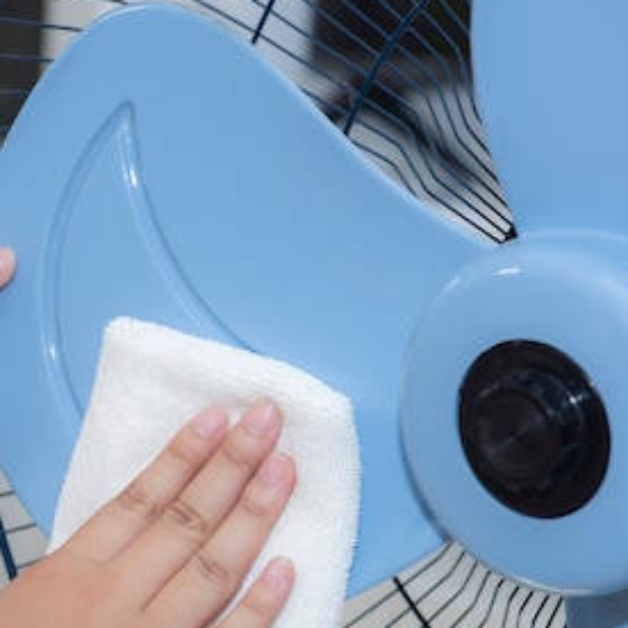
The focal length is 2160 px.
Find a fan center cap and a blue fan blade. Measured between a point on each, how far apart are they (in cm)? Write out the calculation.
Fan center cap: at (581, 410), depth ≈ 65.2 cm
Blue fan blade: at (201, 251), depth ≈ 76.5 cm
Offset in the image plane ≈ 13.0 cm
Depth offset = 76.5 - 65.2 = 11.3 cm
Straight-line distance = √(offset in the image plane² + depth offset²) = √(13.0² + 11.3²) = 17.2 cm
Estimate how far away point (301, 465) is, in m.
0.737
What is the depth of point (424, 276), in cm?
71.7
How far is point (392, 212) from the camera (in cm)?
71.4
